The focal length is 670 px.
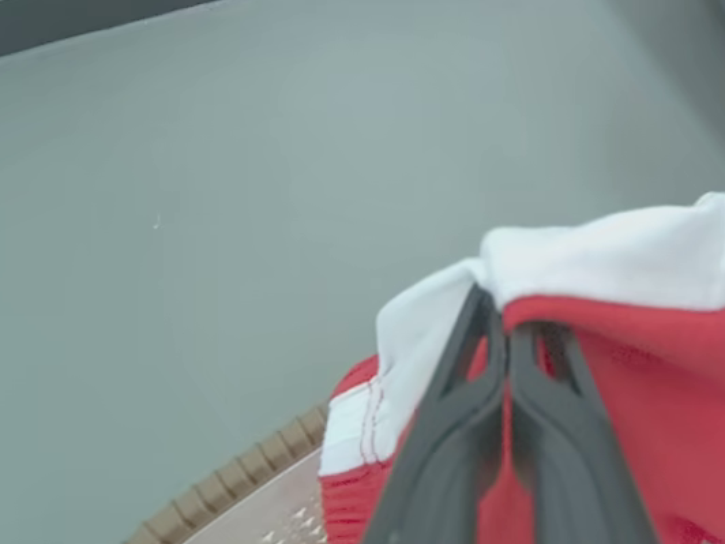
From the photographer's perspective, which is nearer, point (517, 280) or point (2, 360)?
point (517, 280)

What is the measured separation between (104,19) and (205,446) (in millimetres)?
290

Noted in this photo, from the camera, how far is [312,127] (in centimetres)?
43.2

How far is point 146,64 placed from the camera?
45.3 centimetres

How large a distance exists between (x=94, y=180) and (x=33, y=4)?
0.400ft

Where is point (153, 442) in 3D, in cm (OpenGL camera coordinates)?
(-10.1, -8.5, -35.2)

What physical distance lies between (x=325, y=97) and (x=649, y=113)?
0.22 m

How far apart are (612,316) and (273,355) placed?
28.5 centimetres

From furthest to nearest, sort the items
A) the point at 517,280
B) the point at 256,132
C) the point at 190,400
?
1. the point at 256,132
2. the point at 190,400
3. the point at 517,280

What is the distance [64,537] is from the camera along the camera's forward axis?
1.097 feet

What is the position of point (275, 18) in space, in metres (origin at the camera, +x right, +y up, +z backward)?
(-0.056, 0.174, -0.469)

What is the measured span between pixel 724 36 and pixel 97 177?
17.44 inches

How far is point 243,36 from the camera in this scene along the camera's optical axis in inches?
18.22

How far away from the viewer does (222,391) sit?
0.36m

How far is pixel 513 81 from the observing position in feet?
1.46

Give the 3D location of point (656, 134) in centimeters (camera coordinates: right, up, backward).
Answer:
(20.2, 9.6, -42.5)

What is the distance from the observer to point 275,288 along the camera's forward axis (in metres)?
0.39

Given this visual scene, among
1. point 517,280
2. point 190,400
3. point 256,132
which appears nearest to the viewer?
point 517,280

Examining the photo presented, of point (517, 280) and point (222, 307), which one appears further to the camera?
point (222, 307)

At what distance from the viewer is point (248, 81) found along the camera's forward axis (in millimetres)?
447

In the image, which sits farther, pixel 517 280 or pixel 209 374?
pixel 209 374

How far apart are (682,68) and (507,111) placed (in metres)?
0.14

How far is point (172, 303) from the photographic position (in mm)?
384
